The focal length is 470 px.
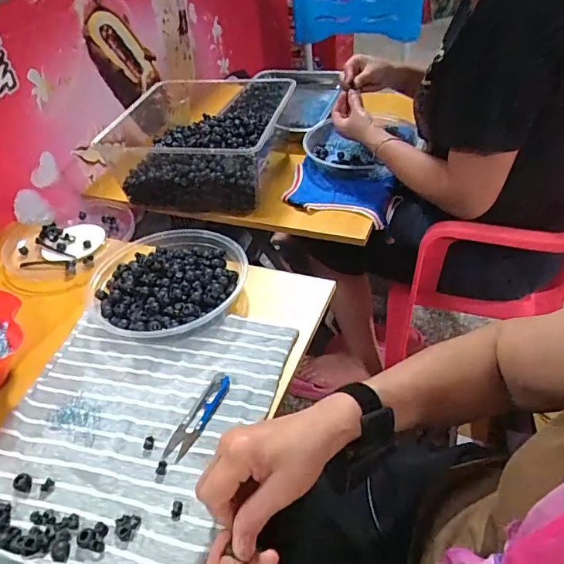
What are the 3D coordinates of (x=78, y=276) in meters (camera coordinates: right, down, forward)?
(-0.296, -0.008, 0.681)

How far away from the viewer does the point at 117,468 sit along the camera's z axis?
0.453m

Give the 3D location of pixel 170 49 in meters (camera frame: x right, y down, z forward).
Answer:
(-0.278, -0.580, 1.166)

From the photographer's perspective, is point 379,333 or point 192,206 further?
point 379,333

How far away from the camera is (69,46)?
34.60 inches

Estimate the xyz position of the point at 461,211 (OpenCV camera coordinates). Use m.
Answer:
(0.282, -0.111, 0.735)

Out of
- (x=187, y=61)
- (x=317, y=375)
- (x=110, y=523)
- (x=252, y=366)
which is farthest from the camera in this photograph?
(x=187, y=61)

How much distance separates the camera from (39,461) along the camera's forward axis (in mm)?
465

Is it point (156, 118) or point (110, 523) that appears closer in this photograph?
point (110, 523)

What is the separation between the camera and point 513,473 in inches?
13.57

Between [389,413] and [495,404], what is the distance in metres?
0.117

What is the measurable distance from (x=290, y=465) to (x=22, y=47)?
81.4cm

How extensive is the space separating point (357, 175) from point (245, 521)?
2.240ft

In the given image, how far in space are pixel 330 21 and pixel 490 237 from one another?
3.262 feet

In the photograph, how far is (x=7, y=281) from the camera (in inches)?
27.57

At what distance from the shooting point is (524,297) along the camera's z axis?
88.2cm

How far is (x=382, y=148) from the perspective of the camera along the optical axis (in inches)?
31.34

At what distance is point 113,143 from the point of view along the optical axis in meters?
1.053

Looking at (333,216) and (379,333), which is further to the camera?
(379,333)

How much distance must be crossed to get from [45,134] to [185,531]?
2.484ft

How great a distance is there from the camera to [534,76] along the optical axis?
2.154ft

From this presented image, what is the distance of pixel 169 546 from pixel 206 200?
1.892 feet

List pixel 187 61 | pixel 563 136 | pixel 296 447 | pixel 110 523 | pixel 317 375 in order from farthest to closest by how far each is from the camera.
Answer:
1. pixel 187 61
2. pixel 317 375
3. pixel 563 136
4. pixel 110 523
5. pixel 296 447
